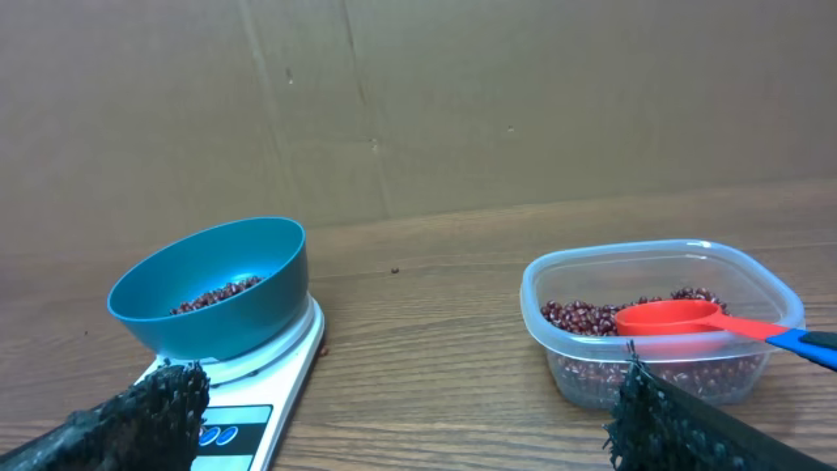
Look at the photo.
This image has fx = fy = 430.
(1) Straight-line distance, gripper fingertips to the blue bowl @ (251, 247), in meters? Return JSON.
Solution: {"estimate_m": 0.395}
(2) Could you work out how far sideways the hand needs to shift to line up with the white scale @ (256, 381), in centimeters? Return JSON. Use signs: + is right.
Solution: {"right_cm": -12.9}
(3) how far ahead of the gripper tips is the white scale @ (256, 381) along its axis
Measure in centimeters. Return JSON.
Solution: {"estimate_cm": 18.8}
